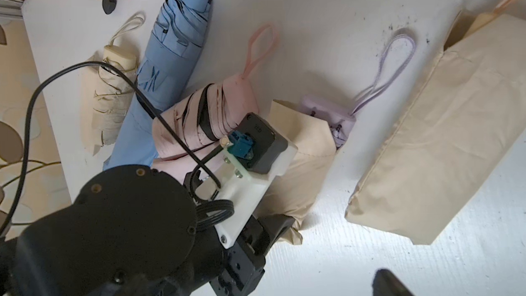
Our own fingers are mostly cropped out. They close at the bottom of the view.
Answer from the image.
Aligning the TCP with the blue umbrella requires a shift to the left.
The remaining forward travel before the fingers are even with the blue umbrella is 29 centimeters.
